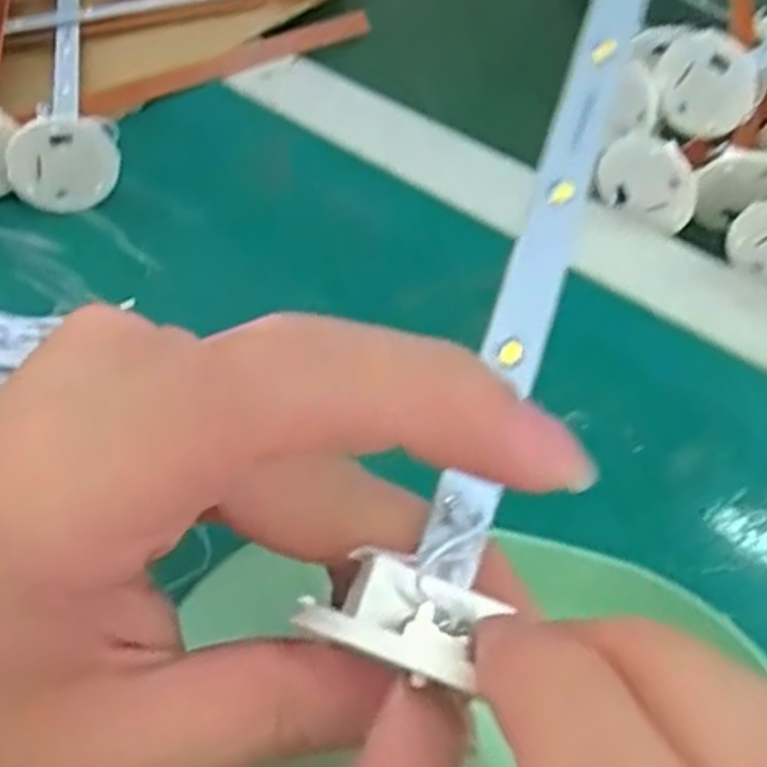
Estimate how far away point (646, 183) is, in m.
0.347
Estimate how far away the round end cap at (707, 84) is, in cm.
35.6
